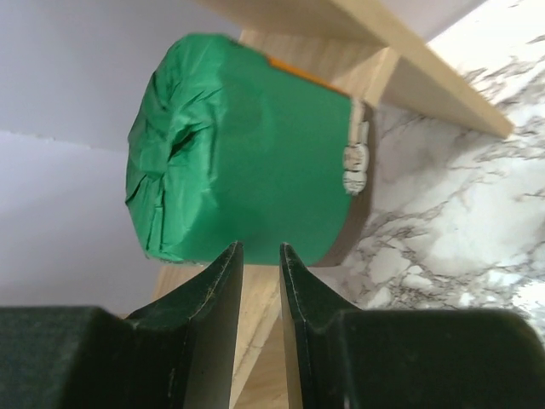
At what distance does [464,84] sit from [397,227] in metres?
0.200

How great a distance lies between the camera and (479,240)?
13.41 inches

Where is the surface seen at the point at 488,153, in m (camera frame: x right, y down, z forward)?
(0.223, -0.057, 0.344)

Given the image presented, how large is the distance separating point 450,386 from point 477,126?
371 millimetres

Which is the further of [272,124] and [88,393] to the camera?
[272,124]

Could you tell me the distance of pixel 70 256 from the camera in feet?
1.524

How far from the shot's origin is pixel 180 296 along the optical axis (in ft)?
0.285

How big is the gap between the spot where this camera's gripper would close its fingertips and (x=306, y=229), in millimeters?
35

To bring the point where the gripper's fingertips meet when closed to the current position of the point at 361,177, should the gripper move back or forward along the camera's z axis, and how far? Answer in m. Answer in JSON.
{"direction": "forward", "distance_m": 0.030}

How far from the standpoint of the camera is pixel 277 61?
160 millimetres

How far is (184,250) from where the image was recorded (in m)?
0.148

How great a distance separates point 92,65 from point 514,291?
531 mm

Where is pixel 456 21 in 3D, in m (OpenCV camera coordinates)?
(0.216, -0.222, 0.392)

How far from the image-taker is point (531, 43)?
328mm

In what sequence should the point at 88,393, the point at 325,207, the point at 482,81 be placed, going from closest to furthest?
the point at 88,393 < the point at 325,207 < the point at 482,81

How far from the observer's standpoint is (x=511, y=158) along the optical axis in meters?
0.327

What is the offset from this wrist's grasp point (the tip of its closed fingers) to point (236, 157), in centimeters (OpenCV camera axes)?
(-0.9, -4.0, -1.1)

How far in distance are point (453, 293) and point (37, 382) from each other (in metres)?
0.394

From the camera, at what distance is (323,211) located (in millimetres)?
172

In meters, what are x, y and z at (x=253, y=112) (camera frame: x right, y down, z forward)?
(-0.009, -0.041, 0.140)

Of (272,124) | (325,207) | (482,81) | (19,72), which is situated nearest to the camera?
(272,124)

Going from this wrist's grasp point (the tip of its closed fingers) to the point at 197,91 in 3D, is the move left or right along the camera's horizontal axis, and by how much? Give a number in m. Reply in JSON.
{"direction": "left", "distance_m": 0.026}

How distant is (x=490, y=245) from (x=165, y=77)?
33.4cm

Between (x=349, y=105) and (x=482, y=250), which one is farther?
(x=482, y=250)

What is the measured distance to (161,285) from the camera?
41.9 centimetres

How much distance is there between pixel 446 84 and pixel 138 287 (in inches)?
18.52

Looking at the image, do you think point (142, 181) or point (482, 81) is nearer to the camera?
point (142, 181)
